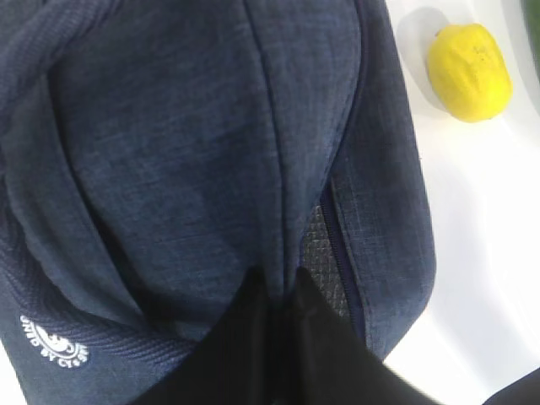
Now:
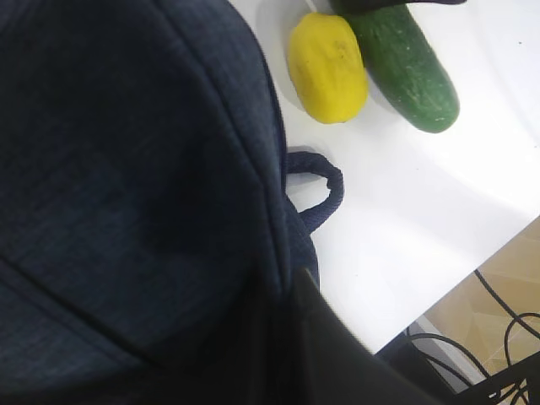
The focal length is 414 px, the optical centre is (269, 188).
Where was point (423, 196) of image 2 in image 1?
out of view
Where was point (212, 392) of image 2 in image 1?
on the gripper
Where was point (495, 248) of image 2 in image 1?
out of view
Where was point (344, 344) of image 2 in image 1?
on the gripper
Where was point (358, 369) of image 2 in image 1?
on the gripper
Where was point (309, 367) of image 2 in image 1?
on the gripper
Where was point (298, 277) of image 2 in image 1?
on the gripper
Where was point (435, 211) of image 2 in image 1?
out of view
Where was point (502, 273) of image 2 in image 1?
out of view
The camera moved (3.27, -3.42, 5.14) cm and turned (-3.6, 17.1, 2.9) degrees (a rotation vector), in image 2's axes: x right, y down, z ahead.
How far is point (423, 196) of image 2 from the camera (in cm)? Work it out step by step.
Match in image 1: out of view, so can't triangulate
Estimated depth ≈ 34.4 cm
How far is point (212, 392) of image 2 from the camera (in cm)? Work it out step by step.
Match in image 1: it moves with the camera, so can't triangulate
Estimated depth ≈ 6.3 cm
